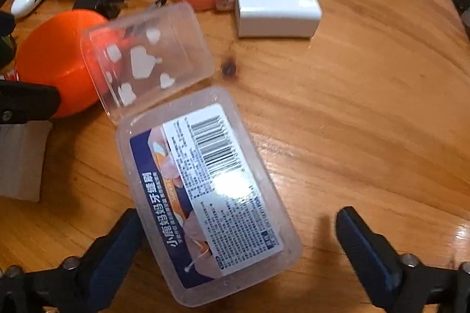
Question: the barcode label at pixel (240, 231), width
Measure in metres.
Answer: 0.027 m.

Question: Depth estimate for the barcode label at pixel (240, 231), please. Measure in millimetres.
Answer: 91 mm.

